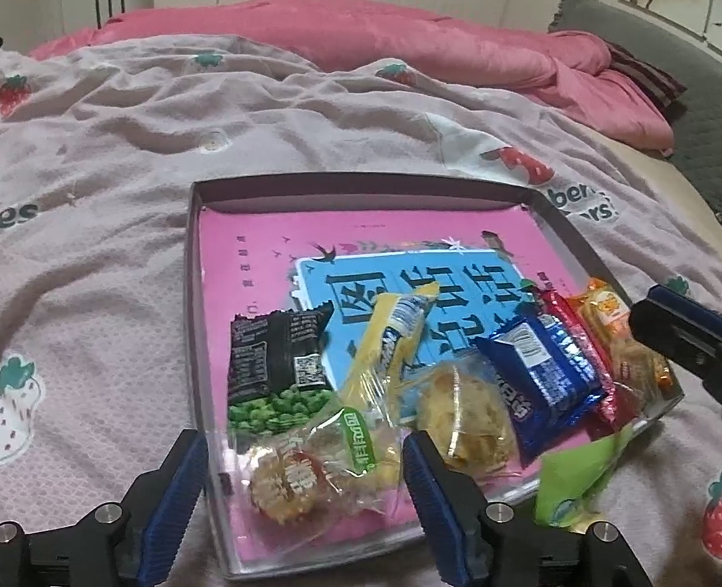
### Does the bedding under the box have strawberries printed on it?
Yes, the bedding has strawberries printed on it.

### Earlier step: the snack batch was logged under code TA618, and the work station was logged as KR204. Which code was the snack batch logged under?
Code TA618

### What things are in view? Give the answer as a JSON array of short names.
["shallow box", "black and green snack packet", "yellow snack packet", "clear-wrapped baked snacks", "blue snack packet", "red snack packet", "orange snack packet", "green wrapper", "strawberry-print bedding", "pink bedding", "black gripper fingers"]

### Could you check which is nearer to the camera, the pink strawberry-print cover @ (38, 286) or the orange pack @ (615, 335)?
pink strawberry-print cover

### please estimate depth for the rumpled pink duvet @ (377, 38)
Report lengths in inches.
22.4

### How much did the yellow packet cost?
I can't tell from the photo how much the yellow packet cost.

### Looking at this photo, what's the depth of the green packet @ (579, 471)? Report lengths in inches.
5.3

